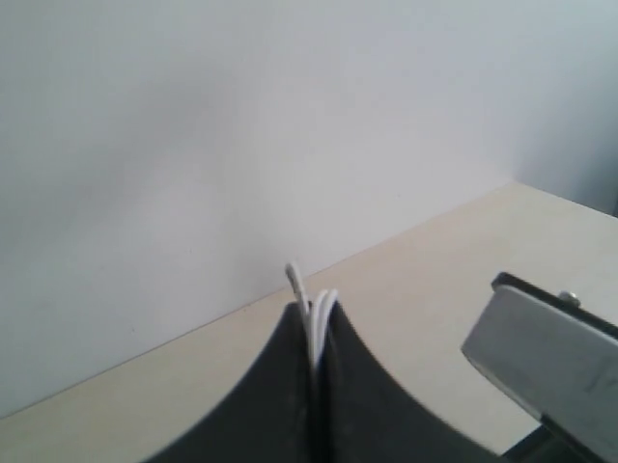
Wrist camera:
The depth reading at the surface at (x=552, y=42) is 872 millimetres.
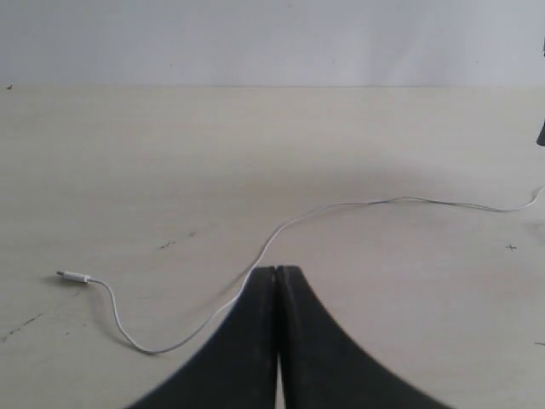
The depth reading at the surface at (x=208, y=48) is 633 millimetres.
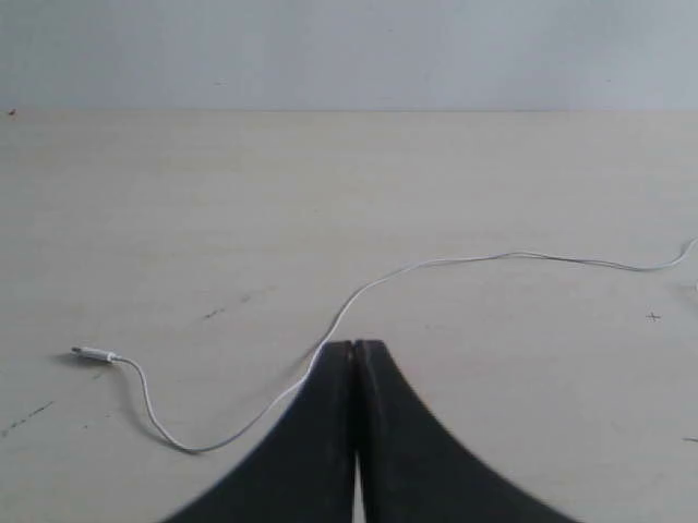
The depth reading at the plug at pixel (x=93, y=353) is 338 millimetres.
